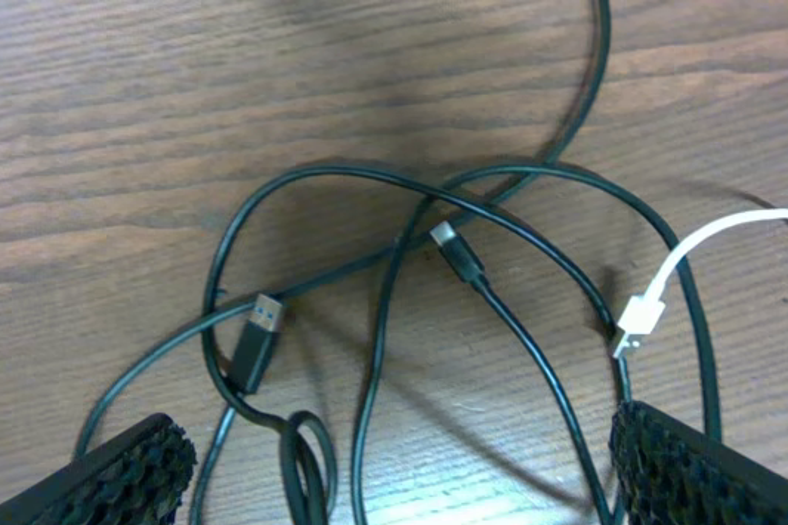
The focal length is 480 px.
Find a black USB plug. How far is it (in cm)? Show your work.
Pixel: (260, 332)
Opposite edges: (238, 391), (274, 299)
Apparent size = √((274 - 238)² + (391 - 299)²) = 99 px
Physical size ≈ 3.9 cm
Distance from the camera = focal length · physical size / apparent size = 480 · 3.9 / 99 = 18.9 cm
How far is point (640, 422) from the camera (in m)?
0.085
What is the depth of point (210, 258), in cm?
20.9
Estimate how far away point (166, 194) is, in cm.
21.4
